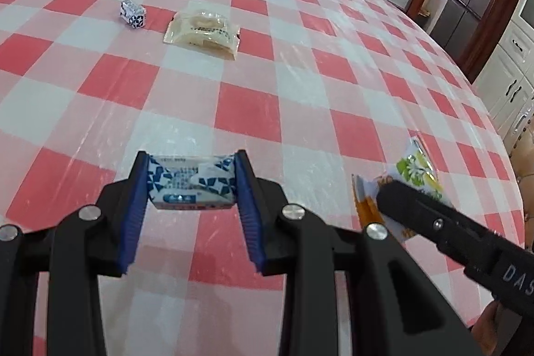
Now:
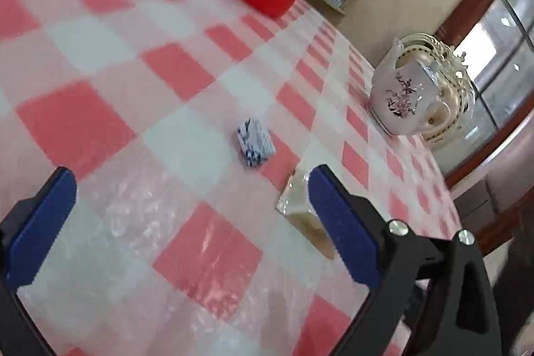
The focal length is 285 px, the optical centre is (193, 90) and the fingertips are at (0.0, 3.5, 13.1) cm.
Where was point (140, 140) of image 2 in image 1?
[55, 42]
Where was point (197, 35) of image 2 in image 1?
out of view
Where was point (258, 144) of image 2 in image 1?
[131, 12]
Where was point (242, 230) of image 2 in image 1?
[138, 60]
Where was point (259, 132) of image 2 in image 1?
[129, 5]
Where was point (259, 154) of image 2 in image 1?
[135, 16]
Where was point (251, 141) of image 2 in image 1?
[127, 12]
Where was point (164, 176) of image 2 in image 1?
[75, 52]
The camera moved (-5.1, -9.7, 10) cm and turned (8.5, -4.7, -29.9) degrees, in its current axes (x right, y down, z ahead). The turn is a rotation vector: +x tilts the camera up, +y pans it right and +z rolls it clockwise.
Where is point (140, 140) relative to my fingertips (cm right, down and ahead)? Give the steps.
Match in image 1: (55, 42)
Lens distortion: too large to triangulate
Depth: about 17.4 cm
Right of the camera: about -3.3 cm
Down from the camera: about 3.2 cm
From the fingertips = (right, down, depth) - fingertips = (-3.3, 3.2, 17.4) - (0.0, 3.5, 13.1) = (-3.3, -0.3, 4.3) cm
Is that point where the fingertips would close? no
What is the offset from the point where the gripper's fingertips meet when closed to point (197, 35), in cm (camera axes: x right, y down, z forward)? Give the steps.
Match in image 1: out of view, so can't triangulate
Depth: about 30.7 cm
Right of the camera = (x - centre x) * depth / focal length = (197 - 193) * 30.7 / 285 = 0.4 cm
Down from the camera = (y - centre y) * depth / focal length = (35 - 90) * 30.7 / 285 = -5.9 cm
From the fingertips = (right, down, depth) - fingertips = (0.4, -5.9, 30.7) - (0.0, 3.5, 13.1) = (0.4, -9.4, 17.6) cm
Is that point where the fingertips would close? no
